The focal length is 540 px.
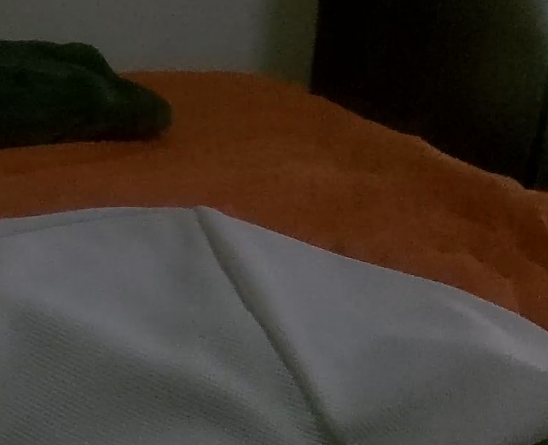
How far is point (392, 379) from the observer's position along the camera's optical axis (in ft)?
0.525

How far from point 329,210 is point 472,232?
0.114 m

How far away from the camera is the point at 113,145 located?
438 millimetres

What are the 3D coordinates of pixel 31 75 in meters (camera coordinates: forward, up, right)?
(0.446, 0.141, -0.210)

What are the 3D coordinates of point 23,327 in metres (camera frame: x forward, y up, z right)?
(0.147, -0.030, -0.074)

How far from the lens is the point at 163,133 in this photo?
48.1cm

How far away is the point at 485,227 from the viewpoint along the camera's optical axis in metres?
0.401

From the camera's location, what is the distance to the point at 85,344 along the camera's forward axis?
148 millimetres

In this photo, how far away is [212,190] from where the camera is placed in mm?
362

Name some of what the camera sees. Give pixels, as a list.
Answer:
- orange bedspread [311, 151]

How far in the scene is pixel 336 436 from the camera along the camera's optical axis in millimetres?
142

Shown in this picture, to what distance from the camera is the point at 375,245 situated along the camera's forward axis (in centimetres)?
32.5
